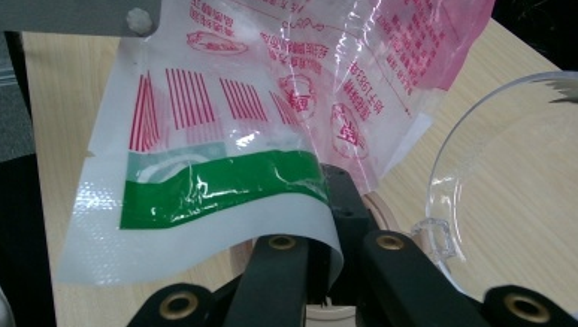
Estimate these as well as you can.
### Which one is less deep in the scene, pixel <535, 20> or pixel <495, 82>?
pixel <495, 82>

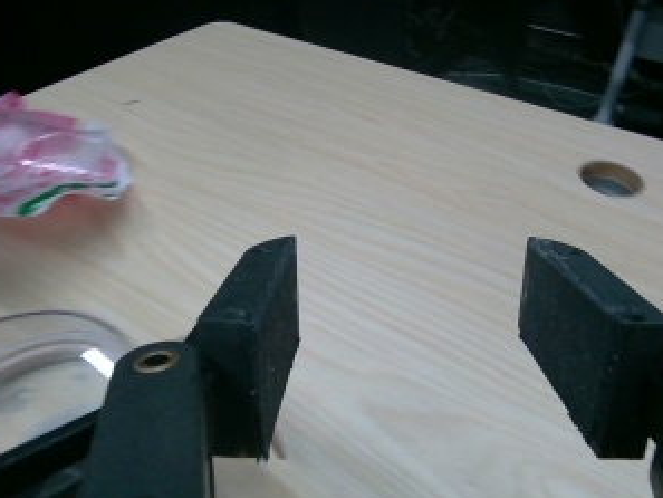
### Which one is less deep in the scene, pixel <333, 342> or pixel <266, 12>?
pixel <333, 342>

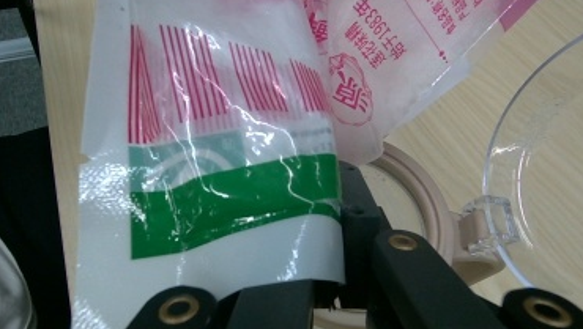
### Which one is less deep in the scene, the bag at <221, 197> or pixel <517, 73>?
bag at <221, 197>

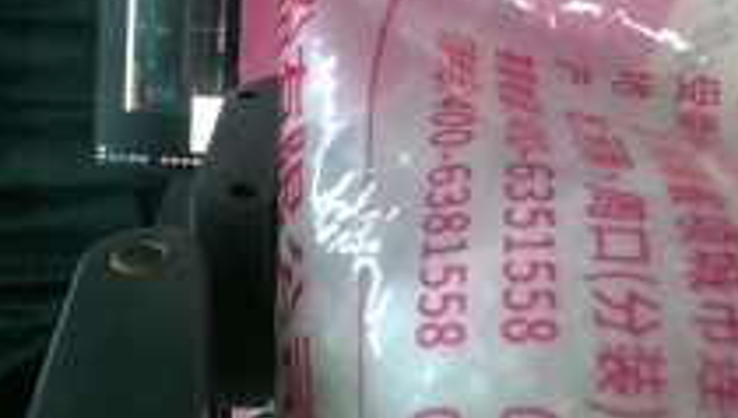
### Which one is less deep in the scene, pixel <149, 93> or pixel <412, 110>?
pixel <412, 110>

